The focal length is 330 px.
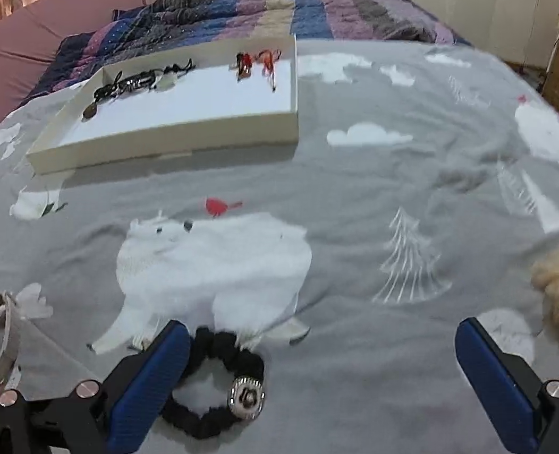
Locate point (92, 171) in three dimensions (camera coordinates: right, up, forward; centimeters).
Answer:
(-20.5, 5.8, 31.0)

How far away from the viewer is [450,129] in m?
0.29

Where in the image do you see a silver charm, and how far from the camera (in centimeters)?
(247,399), 15.4 centimeters

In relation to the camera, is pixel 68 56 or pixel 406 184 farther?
pixel 68 56

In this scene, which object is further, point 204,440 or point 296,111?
point 296,111

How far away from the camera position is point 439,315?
0.587 ft

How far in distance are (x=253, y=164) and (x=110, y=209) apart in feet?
0.45

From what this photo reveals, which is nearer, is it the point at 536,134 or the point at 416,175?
the point at 416,175

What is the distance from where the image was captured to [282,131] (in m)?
0.29

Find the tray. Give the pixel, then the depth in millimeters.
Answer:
(160, 142), 296 millimeters

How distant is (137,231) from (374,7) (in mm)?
1631

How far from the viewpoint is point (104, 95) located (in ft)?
1.37

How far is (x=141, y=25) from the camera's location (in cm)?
149.5

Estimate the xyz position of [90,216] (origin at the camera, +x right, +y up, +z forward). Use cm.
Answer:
(-17.6, 0.9, 26.6)

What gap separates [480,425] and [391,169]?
0.687 feet

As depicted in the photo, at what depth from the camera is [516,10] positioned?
1.64 meters

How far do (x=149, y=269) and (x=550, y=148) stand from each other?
415 mm

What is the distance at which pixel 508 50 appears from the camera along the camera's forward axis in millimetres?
1938

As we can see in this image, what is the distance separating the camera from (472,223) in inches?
8.65
